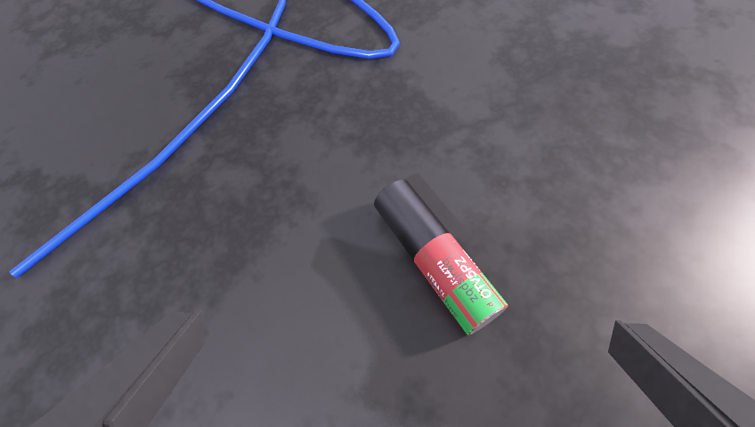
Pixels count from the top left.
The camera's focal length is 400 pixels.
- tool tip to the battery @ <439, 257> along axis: 4.4 centimeters
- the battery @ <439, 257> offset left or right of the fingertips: 1.5 centimeters right
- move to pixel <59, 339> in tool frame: 14.2 centimeters left / 3.8 centimeters down / 5.2 centimeters forward
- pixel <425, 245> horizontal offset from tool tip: 1.0 centimeters right
